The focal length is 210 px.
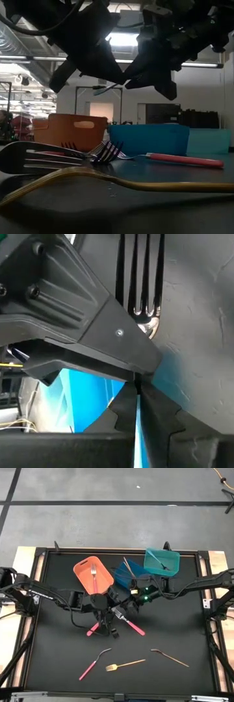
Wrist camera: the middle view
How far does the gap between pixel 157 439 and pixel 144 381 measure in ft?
0.124

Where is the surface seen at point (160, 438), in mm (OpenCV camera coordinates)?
(14, 28, 67)

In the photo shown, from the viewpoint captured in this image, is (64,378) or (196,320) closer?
(196,320)

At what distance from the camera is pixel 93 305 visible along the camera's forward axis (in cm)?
9.4

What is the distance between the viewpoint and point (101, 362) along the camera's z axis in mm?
119

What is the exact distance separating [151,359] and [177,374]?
0.164m

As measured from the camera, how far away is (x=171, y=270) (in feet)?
0.842

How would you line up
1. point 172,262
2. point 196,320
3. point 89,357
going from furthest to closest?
point 172,262
point 196,320
point 89,357

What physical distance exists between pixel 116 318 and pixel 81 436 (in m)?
0.067

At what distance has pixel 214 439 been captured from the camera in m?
0.038

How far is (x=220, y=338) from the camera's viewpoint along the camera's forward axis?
0.208 metres

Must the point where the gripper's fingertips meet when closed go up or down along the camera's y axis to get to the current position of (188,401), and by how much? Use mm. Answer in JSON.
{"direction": "down", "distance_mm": 37}

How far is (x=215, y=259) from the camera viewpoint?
211 millimetres

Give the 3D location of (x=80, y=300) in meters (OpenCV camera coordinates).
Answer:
(-0.017, -0.023, 0.096)

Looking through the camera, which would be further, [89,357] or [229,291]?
[229,291]

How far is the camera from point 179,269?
0.247 metres

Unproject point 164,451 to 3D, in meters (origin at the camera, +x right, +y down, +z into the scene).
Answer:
(0.015, 0.031, 0.064)

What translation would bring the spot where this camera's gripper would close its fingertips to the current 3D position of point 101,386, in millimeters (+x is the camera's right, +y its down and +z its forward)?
(-38, 42, 260)

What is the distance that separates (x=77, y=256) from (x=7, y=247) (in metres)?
0.029

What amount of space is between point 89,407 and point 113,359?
0.913 ft

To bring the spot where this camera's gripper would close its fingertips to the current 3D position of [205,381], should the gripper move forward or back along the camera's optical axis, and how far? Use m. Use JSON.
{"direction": "forward", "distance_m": 0.111}

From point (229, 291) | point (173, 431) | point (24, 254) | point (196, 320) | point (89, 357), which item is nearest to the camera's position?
point (173, 431)

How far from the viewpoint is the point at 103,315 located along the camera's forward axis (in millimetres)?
94

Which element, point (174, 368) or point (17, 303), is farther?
point (174, 368)

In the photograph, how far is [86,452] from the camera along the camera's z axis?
3.5 centimetres

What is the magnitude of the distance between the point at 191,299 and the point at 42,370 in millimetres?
178

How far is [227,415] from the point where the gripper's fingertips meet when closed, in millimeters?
140
